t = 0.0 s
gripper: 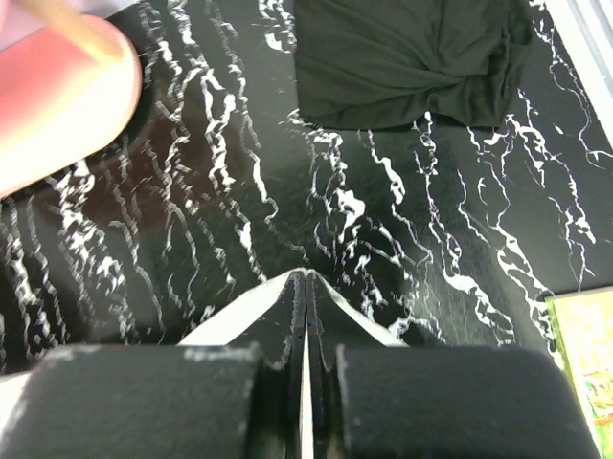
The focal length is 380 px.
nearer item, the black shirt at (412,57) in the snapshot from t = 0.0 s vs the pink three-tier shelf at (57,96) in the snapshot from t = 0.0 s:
The black shirt.
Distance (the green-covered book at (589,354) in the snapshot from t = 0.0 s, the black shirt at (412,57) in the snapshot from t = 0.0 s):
0.318 meters.
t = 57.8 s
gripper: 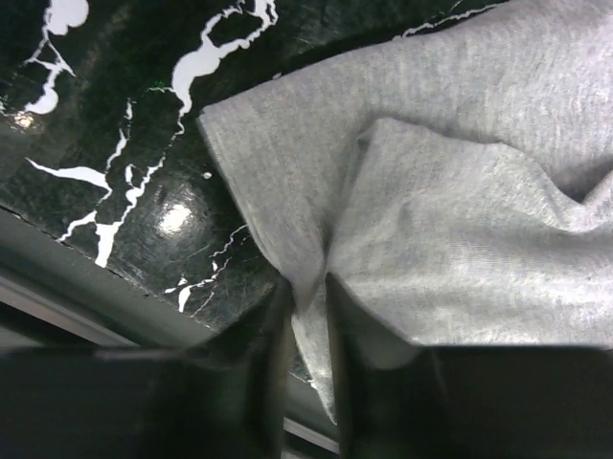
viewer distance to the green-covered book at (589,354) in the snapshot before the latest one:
0.333 meters.
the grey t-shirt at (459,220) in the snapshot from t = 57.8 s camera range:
0.137 meters.
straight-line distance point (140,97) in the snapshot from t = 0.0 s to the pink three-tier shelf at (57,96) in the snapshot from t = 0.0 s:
0.102 meters.
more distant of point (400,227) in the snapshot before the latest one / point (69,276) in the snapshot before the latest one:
Point (69,276) in the snapshot before the latest one.
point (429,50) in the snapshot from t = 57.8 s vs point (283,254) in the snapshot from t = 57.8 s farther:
Point (283,254) in the snapshot from t = 57.8 s.
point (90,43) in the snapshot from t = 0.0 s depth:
0.407 meters.
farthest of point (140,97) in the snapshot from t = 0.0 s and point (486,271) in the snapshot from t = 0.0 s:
Point (140,97) in the snapshot from t = 0.0 s.
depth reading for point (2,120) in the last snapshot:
0.108 meters.
